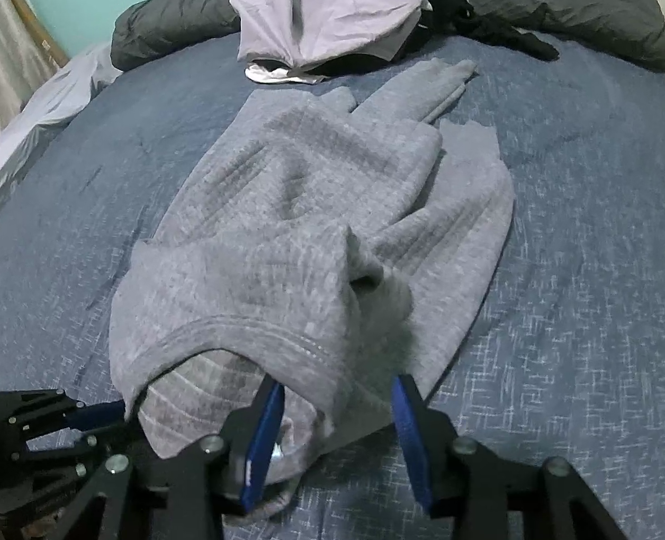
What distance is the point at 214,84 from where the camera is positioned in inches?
21.24

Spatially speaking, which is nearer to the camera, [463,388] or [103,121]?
[463,388]

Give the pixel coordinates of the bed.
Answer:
[629, 266]

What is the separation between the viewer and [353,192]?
0.28 meters

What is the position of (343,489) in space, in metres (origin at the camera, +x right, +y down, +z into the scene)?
(0.007, 0.138, 0.172)

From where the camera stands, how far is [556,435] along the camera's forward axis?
16.3cm

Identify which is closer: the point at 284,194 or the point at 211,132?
the point at 284,194

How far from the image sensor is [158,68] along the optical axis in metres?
0.73

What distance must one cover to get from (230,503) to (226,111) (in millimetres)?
517

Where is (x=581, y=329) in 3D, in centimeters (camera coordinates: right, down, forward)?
(19.8, 4.2, 19.9)

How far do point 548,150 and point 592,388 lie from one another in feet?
0.88

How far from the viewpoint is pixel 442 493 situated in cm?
6.0

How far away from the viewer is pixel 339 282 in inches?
5.28

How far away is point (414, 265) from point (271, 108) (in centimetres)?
25.9

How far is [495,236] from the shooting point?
252mm

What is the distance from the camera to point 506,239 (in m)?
0.25

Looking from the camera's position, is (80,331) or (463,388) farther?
(80,331)

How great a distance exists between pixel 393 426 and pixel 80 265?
0.42 m
